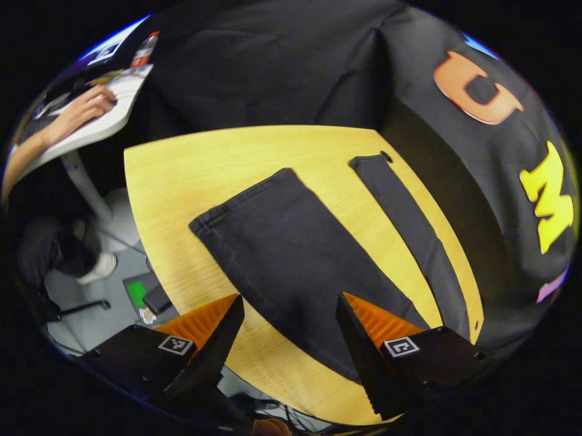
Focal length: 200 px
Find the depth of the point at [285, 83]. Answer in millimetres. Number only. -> 526
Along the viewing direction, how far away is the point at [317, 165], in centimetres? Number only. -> 32.6
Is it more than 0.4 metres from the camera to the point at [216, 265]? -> no
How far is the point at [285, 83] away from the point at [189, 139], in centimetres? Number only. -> 50.9
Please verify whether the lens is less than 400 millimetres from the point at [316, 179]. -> yes
